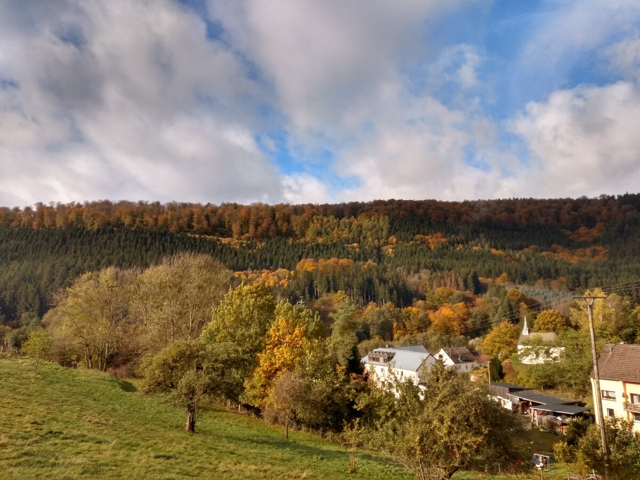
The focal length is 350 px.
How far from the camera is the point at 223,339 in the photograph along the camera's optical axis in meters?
33.6

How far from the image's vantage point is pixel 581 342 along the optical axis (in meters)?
48.4

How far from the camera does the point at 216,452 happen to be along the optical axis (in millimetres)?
17609

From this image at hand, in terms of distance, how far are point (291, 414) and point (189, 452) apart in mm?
11654

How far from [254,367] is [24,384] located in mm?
16698

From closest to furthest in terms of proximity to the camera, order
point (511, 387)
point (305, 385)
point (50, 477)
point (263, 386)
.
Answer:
point (50, 477), point (305, 385), point (263, 386), point (511, 387)

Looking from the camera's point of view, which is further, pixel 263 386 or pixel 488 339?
pixel 488 339

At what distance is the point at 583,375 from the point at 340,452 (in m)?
40.6

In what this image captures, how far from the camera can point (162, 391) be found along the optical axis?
22656mm

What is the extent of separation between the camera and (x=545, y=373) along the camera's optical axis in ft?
166

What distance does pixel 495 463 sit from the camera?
41.7ft

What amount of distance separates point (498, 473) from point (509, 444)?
8.51m

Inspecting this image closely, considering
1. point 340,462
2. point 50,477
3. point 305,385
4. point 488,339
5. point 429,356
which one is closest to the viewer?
point 50,477

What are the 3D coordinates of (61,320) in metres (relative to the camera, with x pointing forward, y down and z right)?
(48.88, 11.40, -36.53)

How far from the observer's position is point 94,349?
46.5m

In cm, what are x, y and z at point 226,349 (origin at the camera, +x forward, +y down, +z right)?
(2547, 806, -688)

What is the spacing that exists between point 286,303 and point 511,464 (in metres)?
27.0

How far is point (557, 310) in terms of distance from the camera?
77562 mm

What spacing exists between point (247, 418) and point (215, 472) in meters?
17.9

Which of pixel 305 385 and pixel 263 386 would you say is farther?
pixel 263 386

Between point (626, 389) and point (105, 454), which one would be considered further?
point (626, 389)

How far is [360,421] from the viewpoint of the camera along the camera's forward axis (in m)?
29.2

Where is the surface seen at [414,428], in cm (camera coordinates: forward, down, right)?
(1273, 691, 346)
